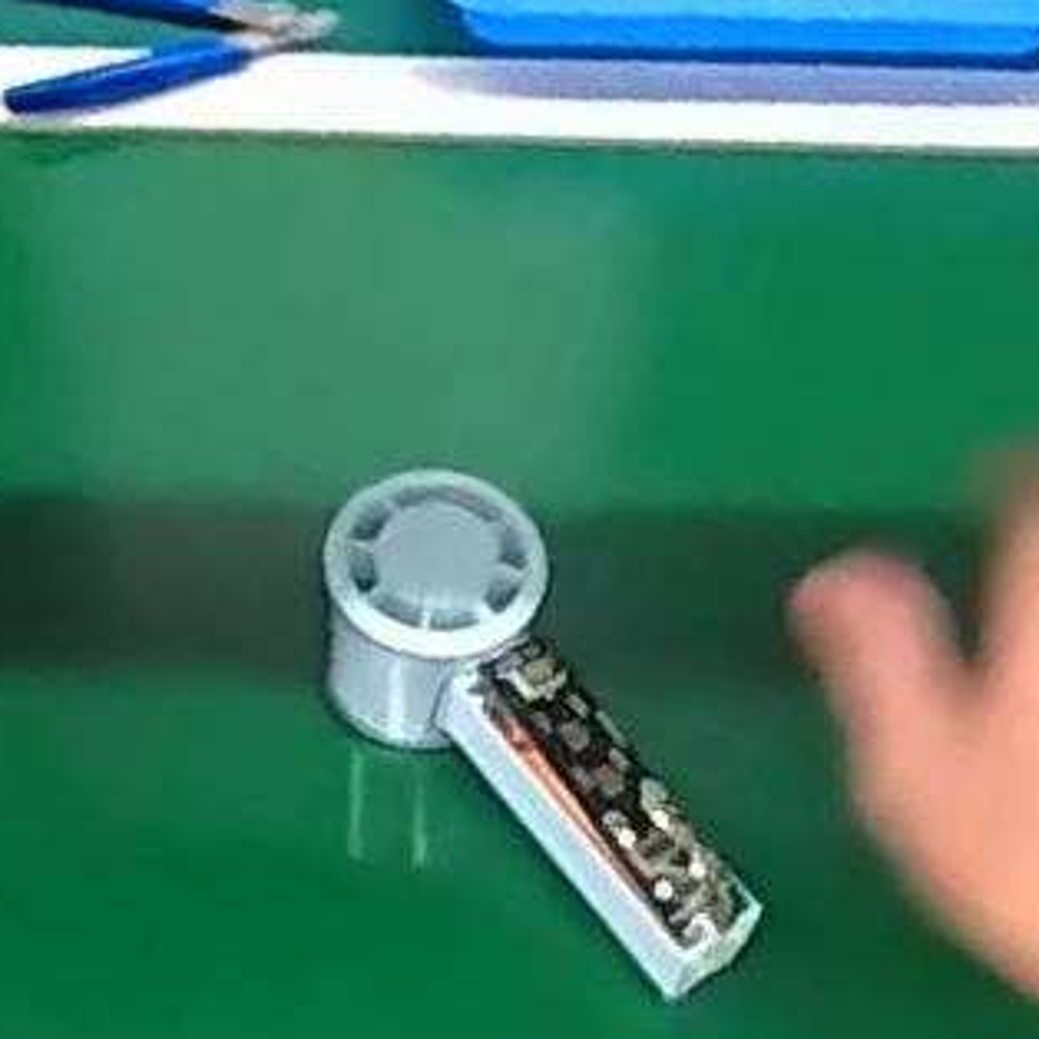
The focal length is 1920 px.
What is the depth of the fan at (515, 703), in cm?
49.3
